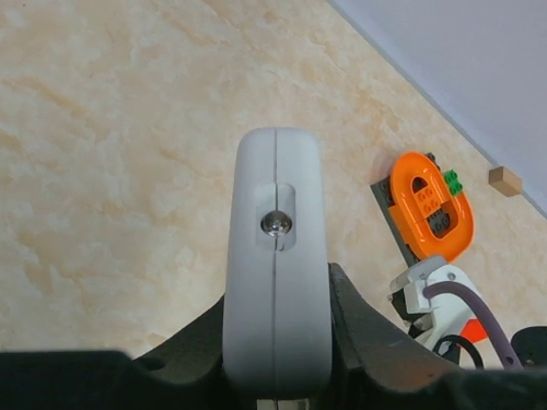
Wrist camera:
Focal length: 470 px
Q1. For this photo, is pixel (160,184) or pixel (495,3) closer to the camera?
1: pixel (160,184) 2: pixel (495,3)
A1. 1

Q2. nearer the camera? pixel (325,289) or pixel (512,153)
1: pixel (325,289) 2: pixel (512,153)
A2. 1

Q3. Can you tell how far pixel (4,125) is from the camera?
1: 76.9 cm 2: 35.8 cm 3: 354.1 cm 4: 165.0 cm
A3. 2

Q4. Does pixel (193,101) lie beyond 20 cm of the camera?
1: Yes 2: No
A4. 1

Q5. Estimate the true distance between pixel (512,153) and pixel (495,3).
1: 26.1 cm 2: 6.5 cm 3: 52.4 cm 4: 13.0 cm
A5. 1

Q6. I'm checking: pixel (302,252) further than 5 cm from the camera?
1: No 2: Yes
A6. 2

